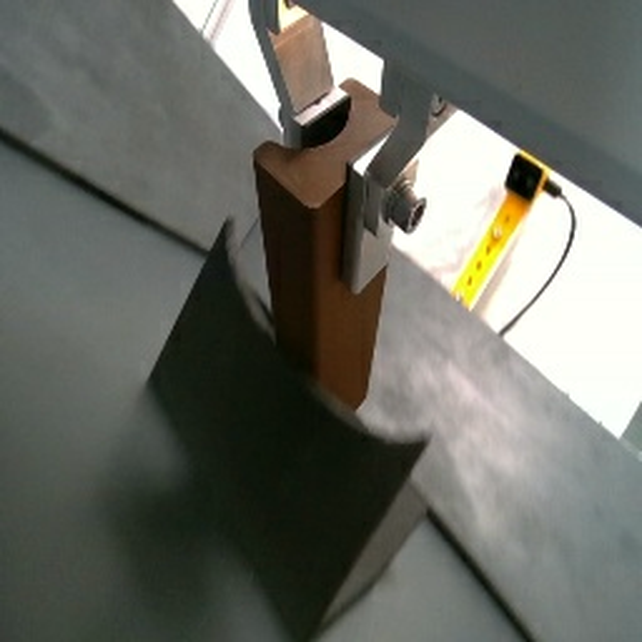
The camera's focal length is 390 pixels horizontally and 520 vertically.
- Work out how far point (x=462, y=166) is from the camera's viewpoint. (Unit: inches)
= 23.2
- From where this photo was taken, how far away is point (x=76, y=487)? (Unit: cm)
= 12.4
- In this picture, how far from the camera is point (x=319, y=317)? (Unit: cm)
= 13.0
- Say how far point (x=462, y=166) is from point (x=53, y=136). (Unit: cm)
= 51.8
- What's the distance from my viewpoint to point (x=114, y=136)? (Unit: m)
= 0.359
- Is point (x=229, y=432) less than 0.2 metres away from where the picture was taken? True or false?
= True
